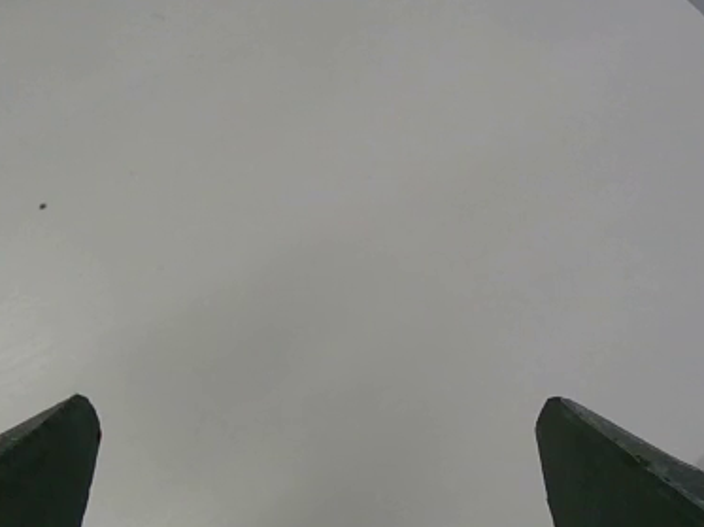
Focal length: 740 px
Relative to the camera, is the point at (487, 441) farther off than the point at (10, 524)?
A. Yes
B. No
A.
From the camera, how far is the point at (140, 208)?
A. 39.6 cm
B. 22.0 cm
A.
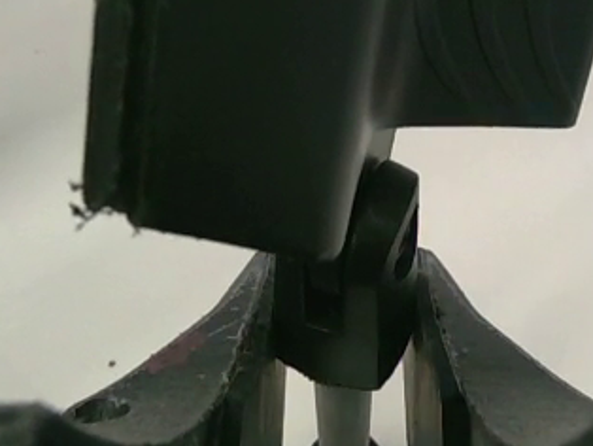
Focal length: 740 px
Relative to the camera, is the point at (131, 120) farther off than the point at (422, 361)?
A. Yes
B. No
B.
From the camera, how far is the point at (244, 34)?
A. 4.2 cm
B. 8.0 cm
B.
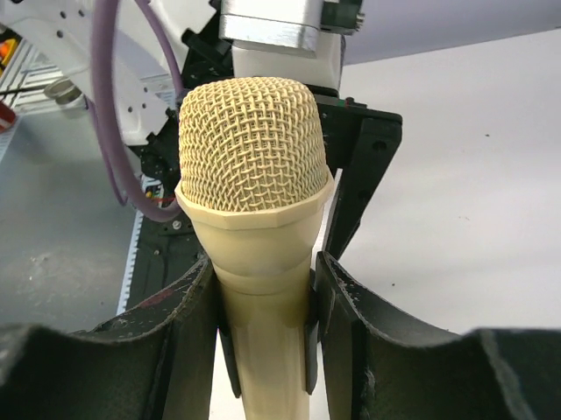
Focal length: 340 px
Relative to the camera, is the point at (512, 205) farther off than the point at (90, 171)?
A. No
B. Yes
A.
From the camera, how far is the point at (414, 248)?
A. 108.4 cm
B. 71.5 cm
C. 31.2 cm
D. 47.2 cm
D.
